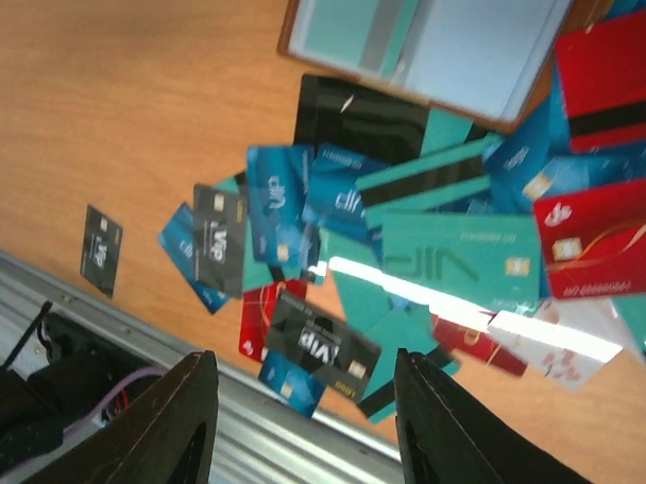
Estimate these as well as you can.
Q1. If the blue card near (x=174, y=239) and the red card near (x=593, y=229) swapped places, which way would the red card near (x=593, y=229) have to move across the image, left or right?
A1. Left.

Q2. If I tell someone standing where the camera is to look left of the teal credit card near (x=479, y=260) to find the black VIP card near (x=313, y=340), is that correct advice?
A2. Yes.

Q3. If this photo were rotated 180 degrees, which would then sit nearer the bottom edge, the black VIP card near (x=313, y=340) or the blue card near (x=174, y=239)?
A3. The blue card.

Q4. Imagine looking back at the camera from the far side of the scene. Would the teal credit card near (x=479, y=260) be on your right or left compared to the black VIP card near (x=313, y=340)?
A4. Left.

Q5. To narrow the gap between the red card near (x=593, y=229) and the blue card near (x=174, y=239) by nudging only the blue card near (x=174, y=239), which side of the blue card near (x=174, y=239) do you touch, left or right, in the camera's view?
A5. Left.

Q6. Someone ordered these by distance from the lens, farthest first: the blue card near (x=174, y=239), then the red card near (x=593, y=229). Is that wrong or correct?
A6. Correct.

